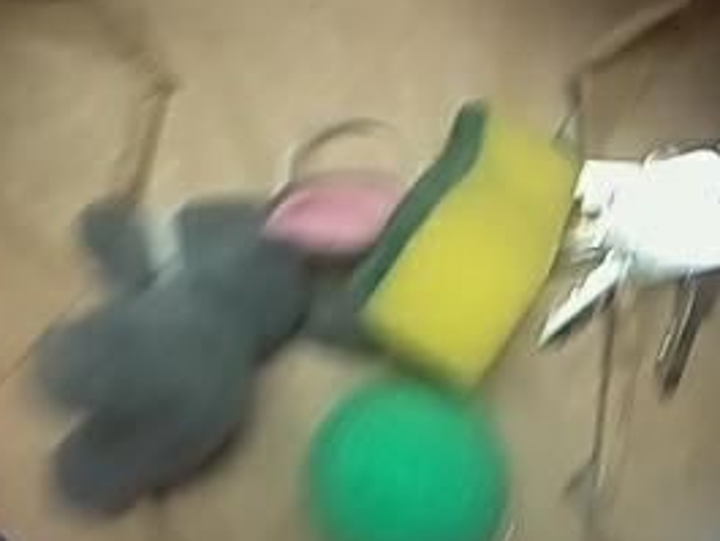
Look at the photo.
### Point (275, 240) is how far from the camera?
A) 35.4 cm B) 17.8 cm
B

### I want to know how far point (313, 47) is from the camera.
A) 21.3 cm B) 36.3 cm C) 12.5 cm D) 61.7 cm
A

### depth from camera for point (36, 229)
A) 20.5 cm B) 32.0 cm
A

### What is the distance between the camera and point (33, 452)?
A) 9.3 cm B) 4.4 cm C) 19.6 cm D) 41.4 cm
C

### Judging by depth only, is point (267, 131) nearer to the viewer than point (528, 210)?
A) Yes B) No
B

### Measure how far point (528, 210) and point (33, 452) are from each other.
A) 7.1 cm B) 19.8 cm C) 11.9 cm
C

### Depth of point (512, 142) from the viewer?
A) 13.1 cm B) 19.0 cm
B

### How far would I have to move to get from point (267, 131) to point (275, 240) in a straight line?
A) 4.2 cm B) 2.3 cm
A

